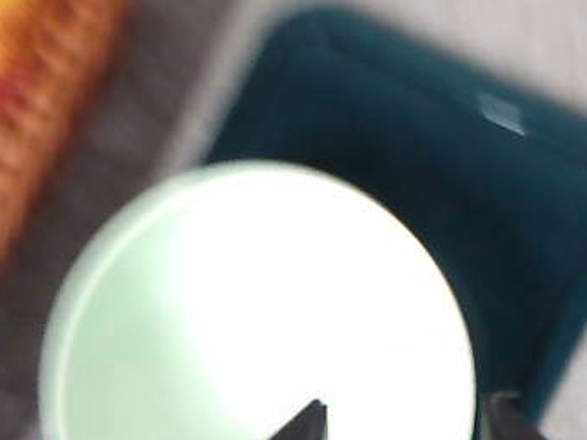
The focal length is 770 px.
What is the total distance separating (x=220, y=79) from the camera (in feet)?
1.038

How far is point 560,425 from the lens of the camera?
10.40 inches

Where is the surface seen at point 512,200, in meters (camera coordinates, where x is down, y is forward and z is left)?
(-0.007, 0.276, -0.080)

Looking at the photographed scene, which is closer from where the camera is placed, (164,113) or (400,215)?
(400,215)

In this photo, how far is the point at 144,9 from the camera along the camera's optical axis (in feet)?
1.081

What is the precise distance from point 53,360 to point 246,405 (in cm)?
7.2

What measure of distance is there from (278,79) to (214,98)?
0.093 feet

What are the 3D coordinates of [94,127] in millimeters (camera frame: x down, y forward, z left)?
(-37, 328, 79)

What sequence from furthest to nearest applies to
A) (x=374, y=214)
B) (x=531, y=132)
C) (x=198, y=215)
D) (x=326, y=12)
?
(x=326, y=12) → (x=531, y=132) → (x=198, y=215) → (x=374, y=214)

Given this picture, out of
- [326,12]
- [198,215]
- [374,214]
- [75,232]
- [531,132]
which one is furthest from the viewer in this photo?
[75,232]

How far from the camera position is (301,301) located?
10.97 inches

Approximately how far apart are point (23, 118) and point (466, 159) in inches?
5.94

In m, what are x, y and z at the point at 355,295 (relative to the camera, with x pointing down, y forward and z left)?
(0.026, 0.266, -0.021)

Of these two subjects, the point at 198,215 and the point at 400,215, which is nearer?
the point at 198,215

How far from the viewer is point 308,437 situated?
0.110m

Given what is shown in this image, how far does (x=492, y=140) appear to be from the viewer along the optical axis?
0.922 feet

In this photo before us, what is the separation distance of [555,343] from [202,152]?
0.154 meters

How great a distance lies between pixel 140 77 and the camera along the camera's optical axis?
1.070ft

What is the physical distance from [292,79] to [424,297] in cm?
11.8

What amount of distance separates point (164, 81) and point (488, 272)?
151mm

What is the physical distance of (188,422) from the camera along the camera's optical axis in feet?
0.932

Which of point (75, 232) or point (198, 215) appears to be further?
point (75, 232)

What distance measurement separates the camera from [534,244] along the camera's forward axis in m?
0.272
